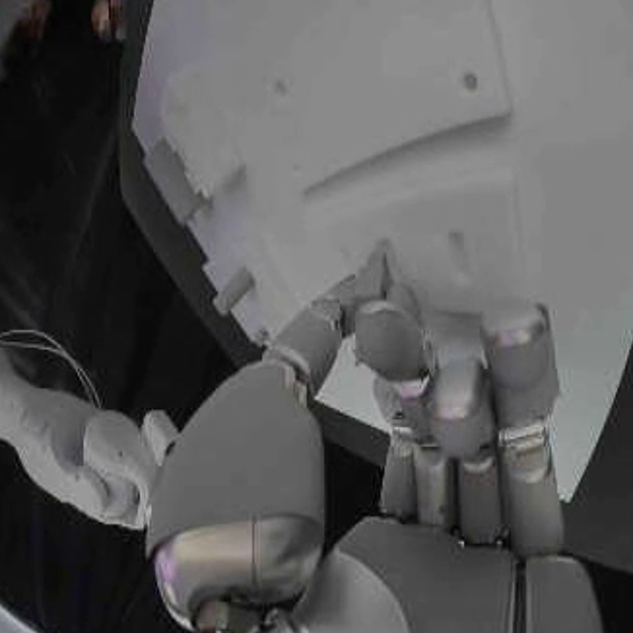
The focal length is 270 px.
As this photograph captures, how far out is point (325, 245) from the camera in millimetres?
153

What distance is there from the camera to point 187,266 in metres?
0.46

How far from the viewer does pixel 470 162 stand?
0.08 metres

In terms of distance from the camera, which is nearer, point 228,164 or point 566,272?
point 566,272

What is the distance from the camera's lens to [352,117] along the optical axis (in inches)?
3.76

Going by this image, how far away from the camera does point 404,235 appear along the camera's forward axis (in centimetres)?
10.9

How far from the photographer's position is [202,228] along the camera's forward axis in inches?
10.86

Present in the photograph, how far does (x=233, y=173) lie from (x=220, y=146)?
18mm

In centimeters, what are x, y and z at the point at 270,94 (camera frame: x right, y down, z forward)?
(-2.5, -8.6, 11.5)

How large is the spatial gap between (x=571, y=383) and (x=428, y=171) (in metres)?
0.11

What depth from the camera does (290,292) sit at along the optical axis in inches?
8.72

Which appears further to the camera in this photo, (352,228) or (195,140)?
(195,140)

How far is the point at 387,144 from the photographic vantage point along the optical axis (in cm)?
9.2

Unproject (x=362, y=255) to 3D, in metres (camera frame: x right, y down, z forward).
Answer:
(0.023, -0.025, 0.133)

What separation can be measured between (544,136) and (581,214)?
2.6 centimetres

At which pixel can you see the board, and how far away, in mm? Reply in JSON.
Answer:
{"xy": [393, 80], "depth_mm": 77}

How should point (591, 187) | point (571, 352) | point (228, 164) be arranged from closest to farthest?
point (591, 187) → point (571, 352) → point (228, 164)

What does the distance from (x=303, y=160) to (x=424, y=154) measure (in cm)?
5.8
